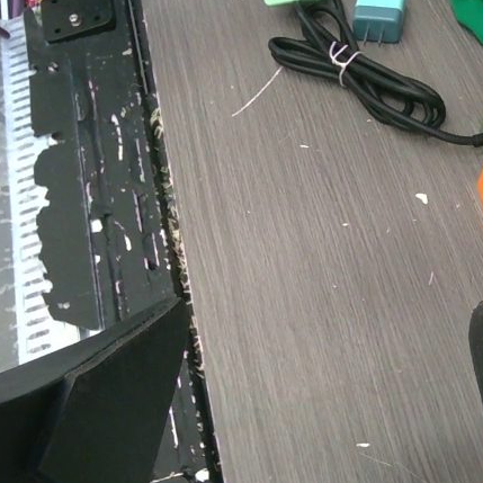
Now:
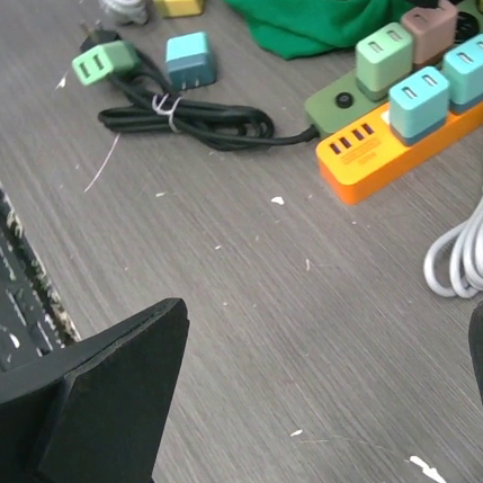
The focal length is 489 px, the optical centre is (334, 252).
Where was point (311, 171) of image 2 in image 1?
[467, 178]
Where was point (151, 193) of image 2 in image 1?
[296, 141]
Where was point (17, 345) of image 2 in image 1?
[128, 248]
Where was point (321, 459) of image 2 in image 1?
[378, 481]
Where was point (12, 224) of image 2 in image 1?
[155, 123]
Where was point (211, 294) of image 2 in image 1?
[323, 270]
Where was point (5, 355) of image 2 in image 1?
[115, 253]
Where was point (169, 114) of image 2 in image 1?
[342, 66]
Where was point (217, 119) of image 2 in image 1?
[389, 88]
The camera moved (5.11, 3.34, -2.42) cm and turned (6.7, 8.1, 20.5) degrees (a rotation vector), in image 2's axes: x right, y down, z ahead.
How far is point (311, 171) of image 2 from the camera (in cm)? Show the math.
In image 1: (467, 178)
Lens distortion: small
With the camera's turn undone = (467, 178) rotated by (-6.7, -8.1, -20.5) degrees = (372, 208)
Parallax in x = 372 - 311 = 61 px
Pixels from centre = 372 - 334 = 38 px
Depth = (focal length * move right - pixels from centre * move ahead) / parallax = (489 * 5.11 - 38 * (-2.42)) / 61 = (2498.79 - (-91.96)) / 61 = 2590.75 / 61 = 42.5 cm
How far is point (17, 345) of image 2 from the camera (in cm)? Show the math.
In image 1: (128, 248)
Lens distortion: small
With the camera's turn undone = (128, 248) rotated by (-6.7, -8.1, -20.5) degrees = (62, 398)
Parallax in y = 398 - 345 = 53 px
Pixels from centre = 398 - 252 = 146 px
Depth = (focal length * move down - pixels from centre * move ahead) / parallax = (489 * 3.34 - 146 * (-2.42)) / 53 = (1633.26 - (-353.32)) / 53 = 1986.58 / 53 = 37.5 cm
